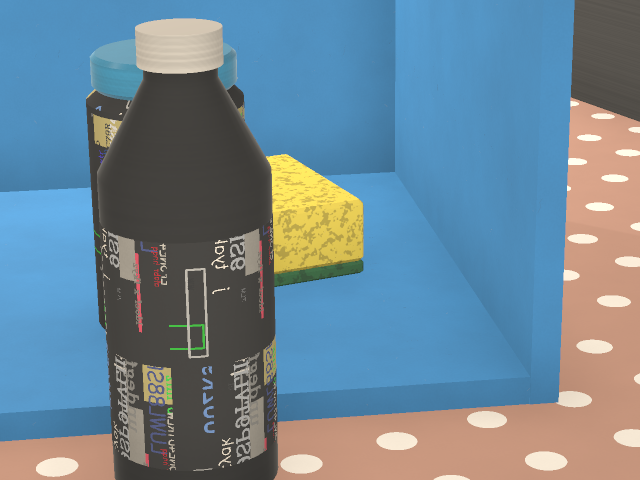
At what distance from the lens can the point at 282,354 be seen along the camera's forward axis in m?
0.68

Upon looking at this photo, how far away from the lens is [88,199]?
0.89 metres

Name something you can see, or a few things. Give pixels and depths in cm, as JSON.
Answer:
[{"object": "bottle", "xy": [188, 271], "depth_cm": 54.5}]

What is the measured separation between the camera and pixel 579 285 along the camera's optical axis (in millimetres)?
785

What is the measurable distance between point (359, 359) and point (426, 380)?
3.5 centimetres

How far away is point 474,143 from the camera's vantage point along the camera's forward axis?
0.73 m

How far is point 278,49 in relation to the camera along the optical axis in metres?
0.90

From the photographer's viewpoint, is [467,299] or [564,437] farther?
[467,299]

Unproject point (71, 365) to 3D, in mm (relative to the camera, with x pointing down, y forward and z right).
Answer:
(52, 668, -104)

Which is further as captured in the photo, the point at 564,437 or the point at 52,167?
the point at 52,167

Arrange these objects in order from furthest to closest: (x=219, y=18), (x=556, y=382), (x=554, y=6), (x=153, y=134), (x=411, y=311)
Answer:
(x=219, y=18)
(x=411, y=311)
(x=556, y=382)
(x=554, y=6)
(x=153, y=134)

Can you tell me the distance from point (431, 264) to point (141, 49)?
0.905 ft

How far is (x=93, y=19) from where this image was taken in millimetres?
880

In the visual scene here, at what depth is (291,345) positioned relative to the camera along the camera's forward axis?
685mm

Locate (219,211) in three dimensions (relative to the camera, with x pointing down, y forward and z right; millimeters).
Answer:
(-10, 541, -34)

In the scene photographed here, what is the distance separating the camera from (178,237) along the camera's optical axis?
0.54m

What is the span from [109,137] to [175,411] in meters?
0.14

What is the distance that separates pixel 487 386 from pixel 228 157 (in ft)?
0.56
